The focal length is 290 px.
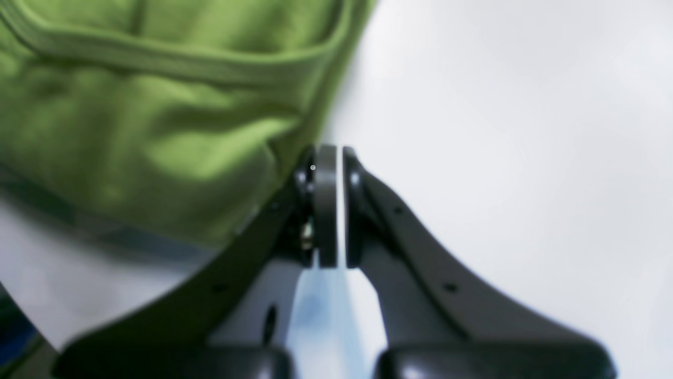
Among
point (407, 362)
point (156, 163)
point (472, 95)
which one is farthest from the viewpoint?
point (472, 95)

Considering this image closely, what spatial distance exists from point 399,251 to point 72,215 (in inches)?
6.39

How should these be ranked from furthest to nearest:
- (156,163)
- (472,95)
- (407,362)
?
(472,95)
(156,163)
(407,362)

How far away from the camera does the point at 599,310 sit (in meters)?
0.17

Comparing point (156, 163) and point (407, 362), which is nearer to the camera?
point (407, 362)

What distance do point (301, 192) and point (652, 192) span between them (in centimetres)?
21.6

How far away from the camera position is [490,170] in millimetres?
161

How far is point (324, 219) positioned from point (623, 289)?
19.6cm

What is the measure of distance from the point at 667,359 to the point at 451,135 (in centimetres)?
19.5

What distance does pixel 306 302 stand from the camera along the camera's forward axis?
0.15 metres

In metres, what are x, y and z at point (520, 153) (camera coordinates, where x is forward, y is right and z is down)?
(0.163, 0.104, -0.020)

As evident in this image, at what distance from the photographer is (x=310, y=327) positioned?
0.498 feet

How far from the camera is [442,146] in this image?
0.520 feet

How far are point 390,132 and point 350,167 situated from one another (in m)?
0.07

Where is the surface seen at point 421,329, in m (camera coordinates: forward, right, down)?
(0.061, 0.018, 0.029)

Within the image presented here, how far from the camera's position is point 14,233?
0.14 metres

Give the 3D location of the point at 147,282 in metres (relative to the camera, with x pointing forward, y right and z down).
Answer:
(0.144, -0.095, 0.046)

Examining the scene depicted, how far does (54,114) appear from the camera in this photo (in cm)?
11.8

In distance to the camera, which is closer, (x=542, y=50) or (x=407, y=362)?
(x=407, y=362)

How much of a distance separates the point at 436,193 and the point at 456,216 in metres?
0.02

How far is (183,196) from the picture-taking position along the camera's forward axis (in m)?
0.12

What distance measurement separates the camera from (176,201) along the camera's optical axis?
120mm
